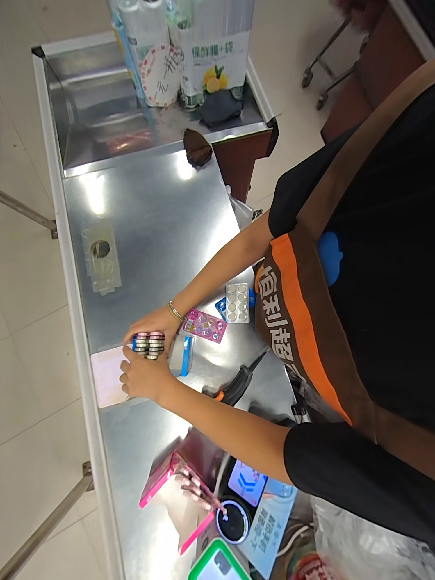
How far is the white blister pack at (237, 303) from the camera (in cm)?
55.7
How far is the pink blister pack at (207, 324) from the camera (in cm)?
55.1
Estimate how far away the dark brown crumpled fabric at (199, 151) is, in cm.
64.5
